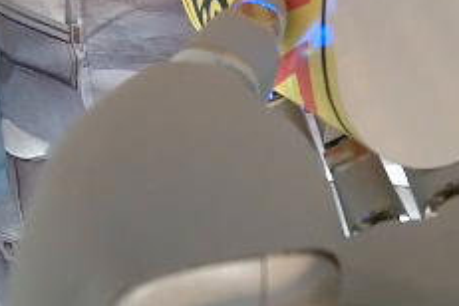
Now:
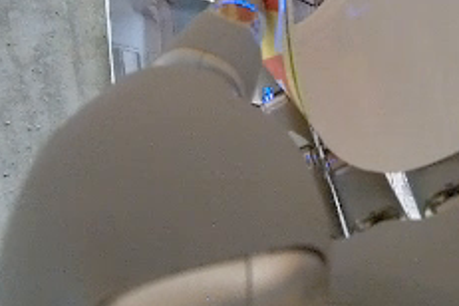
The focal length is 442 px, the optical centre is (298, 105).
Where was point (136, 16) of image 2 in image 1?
out of view
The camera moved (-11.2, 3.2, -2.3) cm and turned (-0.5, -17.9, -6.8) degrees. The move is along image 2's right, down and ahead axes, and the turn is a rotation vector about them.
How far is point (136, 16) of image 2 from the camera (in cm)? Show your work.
Same point in image 1: out of view, so can't triangulate
Depth ~ 87.3 cm
